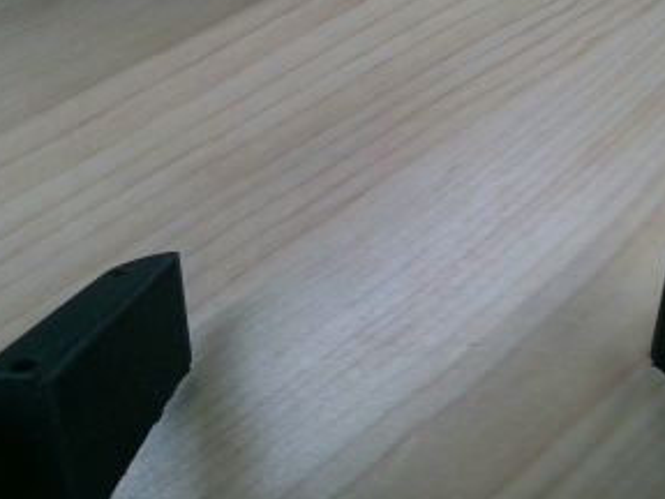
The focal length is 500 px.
measured depth of the point at column 165, row 306 = 88 millimeters.
the point at column 310, row 181 vs the point at column 292, row 470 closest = The point at column 292, row 470.
depth of the point at column 435, row 130 = 158 millimeters.
the point at column 308, row 349 observed depth = 129 millimeters.
spatial distance the point at column 165, row 306 to the point at column 435, row 130 = 104 millimeters.
depth to the point at column 167, row 463 = 120 millimeters.
range to the point at column 606, row 176 = 145 millimeters.
